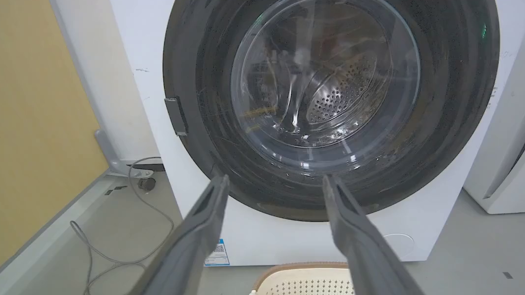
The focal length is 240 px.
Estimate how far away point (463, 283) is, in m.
0.598
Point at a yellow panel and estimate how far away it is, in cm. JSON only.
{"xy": [23, 120], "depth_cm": 66.7}
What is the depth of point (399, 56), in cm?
37.7
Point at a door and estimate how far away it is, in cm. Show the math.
Location: (450, 95)
Edge pixels: (167, 109), (485, 109)
Size in the image = 485 - 167 = 318 px
Real size: about 48.3 cm
Depth = focal length * real size / size in the image = 240 * 48.3 / 318 = 36.5 cm
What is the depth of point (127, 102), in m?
0.932
